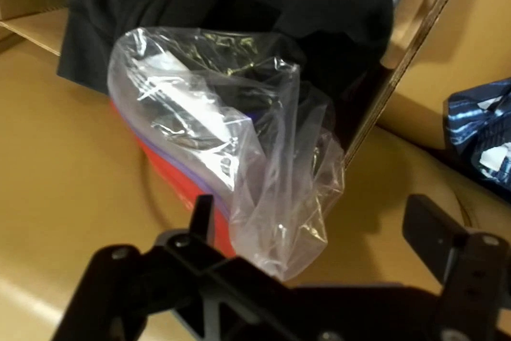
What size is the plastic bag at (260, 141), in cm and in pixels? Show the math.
Physical span ≈ 19.2 cm
Edge pixels: (163, 27), (323, 215)
Span in pixels = √((323 − 163)² + (215 − 27)²) = 247 px
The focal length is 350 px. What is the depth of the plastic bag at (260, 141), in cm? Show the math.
Depth = focal length × physical span / span in pixels = 350 × 19.2 / 247 = 27.2 cm
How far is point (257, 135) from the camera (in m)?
0.26
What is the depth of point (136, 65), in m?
0.28
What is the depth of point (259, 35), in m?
0.30
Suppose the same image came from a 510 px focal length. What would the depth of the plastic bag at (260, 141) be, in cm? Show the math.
Depth = focal length × physical span / span in pixels = 510 × 19.2 / 247 = 39.6 cm
